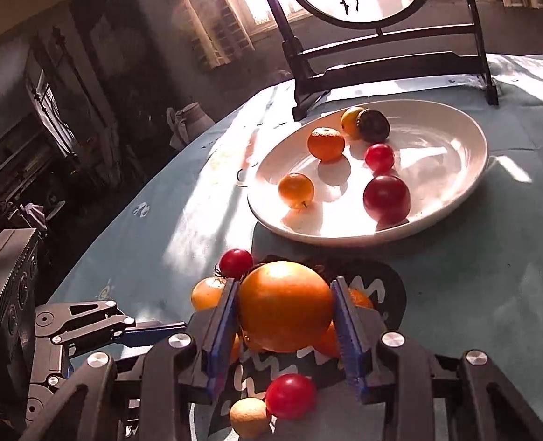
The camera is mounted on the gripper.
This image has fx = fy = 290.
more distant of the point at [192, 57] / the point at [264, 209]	the point at [192, 57]
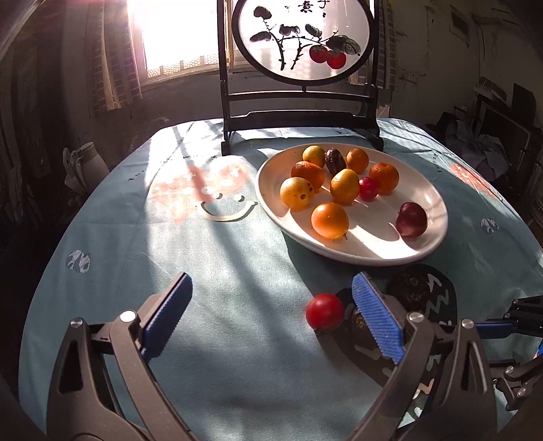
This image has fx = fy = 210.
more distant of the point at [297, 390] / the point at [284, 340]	the point at [284, 340]
